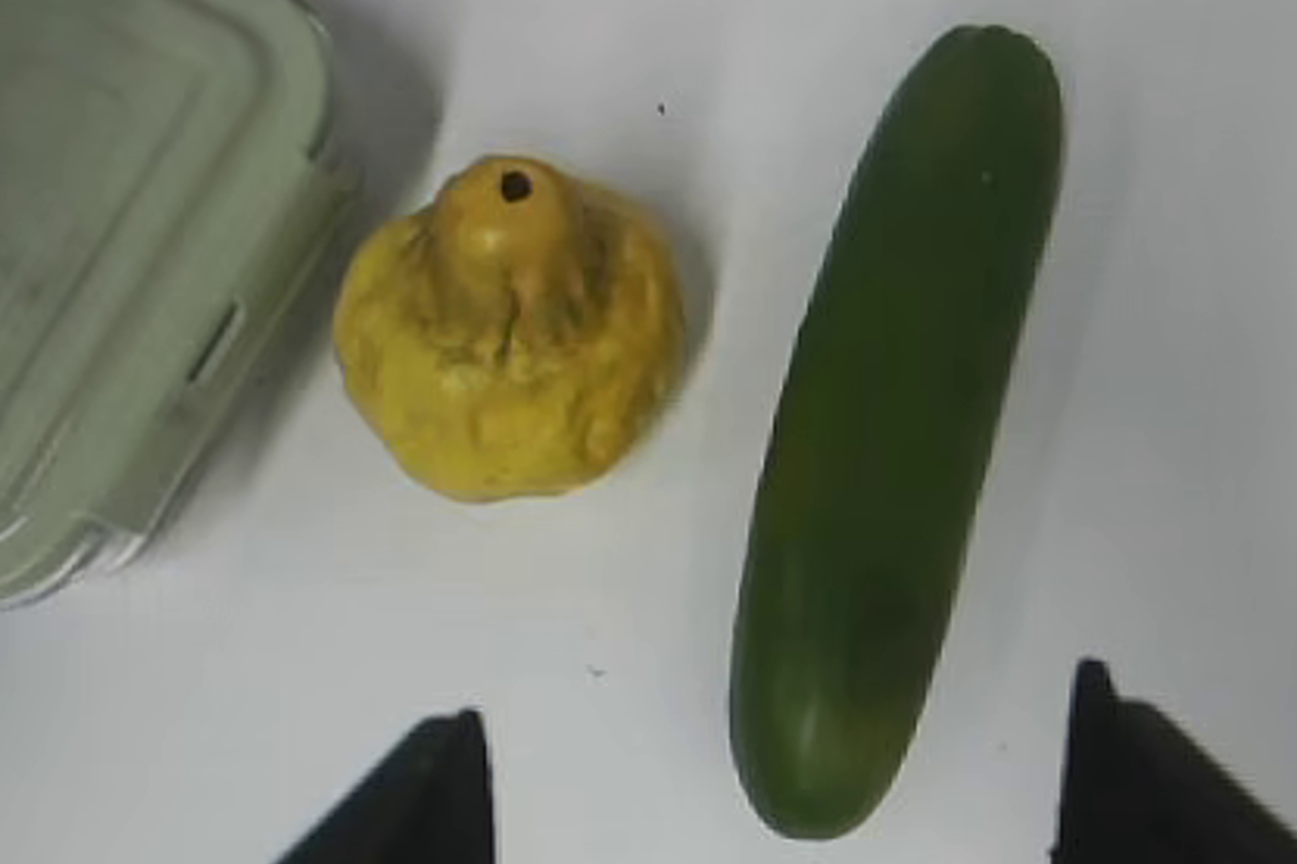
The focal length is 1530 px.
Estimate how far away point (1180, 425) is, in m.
0.341
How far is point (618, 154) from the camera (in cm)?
36.5
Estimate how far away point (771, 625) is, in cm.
30.2
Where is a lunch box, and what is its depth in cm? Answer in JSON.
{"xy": [38, 229], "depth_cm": 30.7}
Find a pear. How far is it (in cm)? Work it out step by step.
Pixel: (509, 332)
Edge pixels: (376, 432), (661, 231)
Size in the image = √((661 − 376)² + (432 − 231)²) = 349 px
Actual size ≈ 7.1 cm
Distance from the camera = focal length × actual size / size in the image = 1530 × 7.1 / 349 = 31.1 cm
